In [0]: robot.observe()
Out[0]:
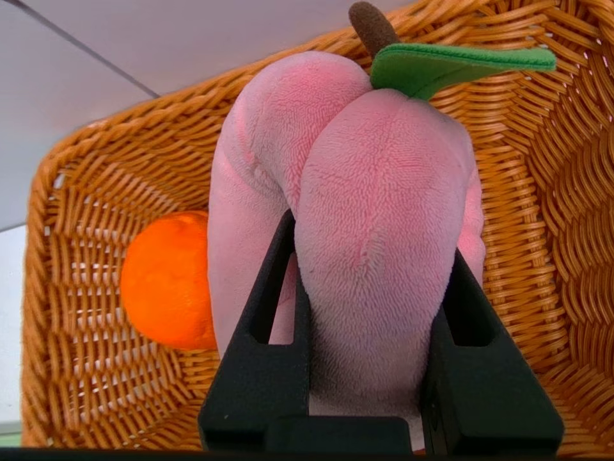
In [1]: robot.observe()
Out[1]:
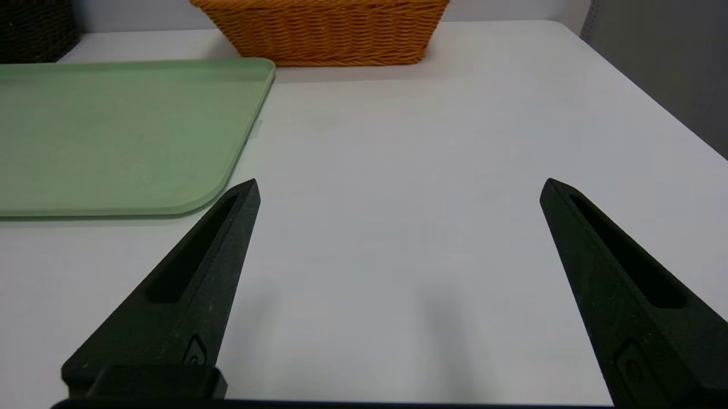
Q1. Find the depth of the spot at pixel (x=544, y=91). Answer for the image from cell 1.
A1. about 388 millimetres

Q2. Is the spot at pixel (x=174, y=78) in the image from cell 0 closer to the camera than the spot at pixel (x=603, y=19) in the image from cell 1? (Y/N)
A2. Y

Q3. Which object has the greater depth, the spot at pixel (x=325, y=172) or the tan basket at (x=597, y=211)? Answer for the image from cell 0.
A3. the tan basket at (x=597, y=211)

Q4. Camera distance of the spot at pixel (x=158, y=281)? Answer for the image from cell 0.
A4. about 193 millimetres

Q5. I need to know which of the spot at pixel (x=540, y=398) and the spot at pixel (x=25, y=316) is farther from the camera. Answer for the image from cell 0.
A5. the spot at pixel (x=25, y=316)

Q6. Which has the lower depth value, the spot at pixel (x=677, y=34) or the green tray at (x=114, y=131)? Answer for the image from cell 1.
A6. the green tray at (x=114, y=131)

